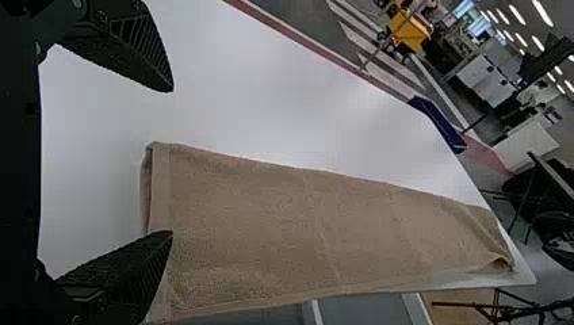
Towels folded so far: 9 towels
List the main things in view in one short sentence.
A folded tan towel on a white table, two black gripper fingers, and a cluttered indoor workspace with a yellow object in the background.
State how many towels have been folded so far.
9 towels
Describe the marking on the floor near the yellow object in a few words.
White stripes on grey
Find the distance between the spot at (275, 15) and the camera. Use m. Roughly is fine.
The depth is 3.2m.
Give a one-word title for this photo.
Towel
